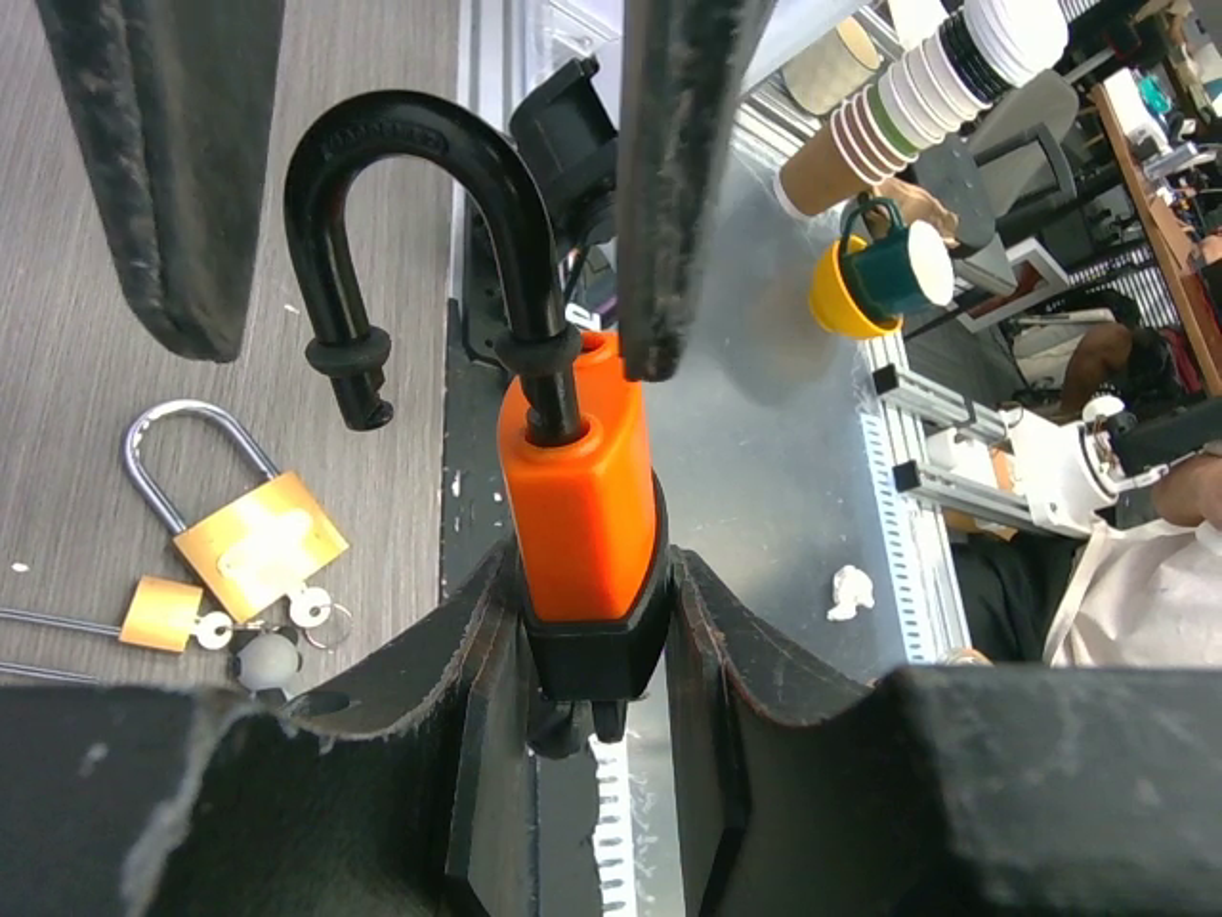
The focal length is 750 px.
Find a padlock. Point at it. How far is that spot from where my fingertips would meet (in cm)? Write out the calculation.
Where the fingertips would meet: pixel (595, 554), depth: about 14.9 cm
Padlock: pixel (256, 553), depth: about 35.5 cm
Ahead = object depth - fingertip depth = 35.5 - 14.9 = 20.6 cm
Right of the fingertips: about -16.6 cm
Down from the fingertips: about 2.5 cm
Distance = sqrt(ahead^2 + right^2 + down^2) = sqrt(20.6^2 + (-16.6)^2 + 2.5^2) = 26.6 cm
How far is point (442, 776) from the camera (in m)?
0.057
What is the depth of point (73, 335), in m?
0.351
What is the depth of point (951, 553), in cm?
88.2
